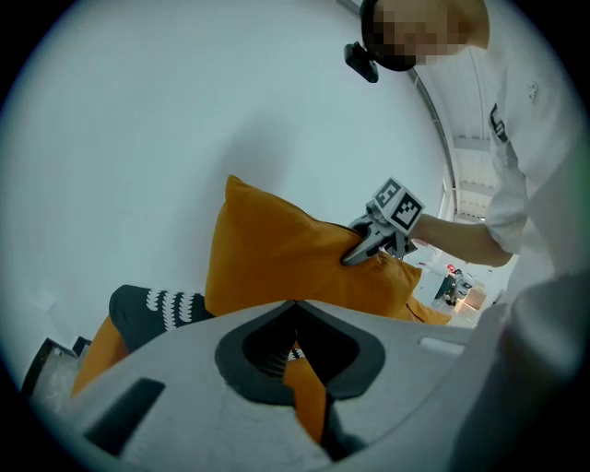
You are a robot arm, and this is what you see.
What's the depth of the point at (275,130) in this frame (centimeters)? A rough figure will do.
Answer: around 44 centimeters
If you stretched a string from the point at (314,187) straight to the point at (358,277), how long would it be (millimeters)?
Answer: around 420 millimeters
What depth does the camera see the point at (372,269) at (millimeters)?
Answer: around 303 millimeters
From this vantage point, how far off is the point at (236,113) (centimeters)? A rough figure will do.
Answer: around 36 centimeters
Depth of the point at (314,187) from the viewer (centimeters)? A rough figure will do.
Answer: around 58 centimeters
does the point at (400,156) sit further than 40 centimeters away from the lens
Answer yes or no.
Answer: yes
